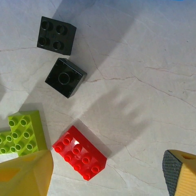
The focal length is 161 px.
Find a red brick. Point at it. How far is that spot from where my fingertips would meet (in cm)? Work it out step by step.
Where the fingertips would meet: at (108, 159), depth ≈ 9.3 cm
Red brick: at (80, 153), depth ≈ 19.3 cm
Ahead = object depth − fingertip depth = 19.3 − 9.3 = 10.0 cm
Right of the fingertips ≈ -3.2 cm
Down from the fingertips ≈ 3.1 cm
Distance = √(ahead² + right² + down²) = √(10.0² + (-3.2)² + 3.1²) = 10.9 cm
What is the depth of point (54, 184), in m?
0.23
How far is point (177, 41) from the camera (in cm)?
16.7
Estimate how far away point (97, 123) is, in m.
0.20
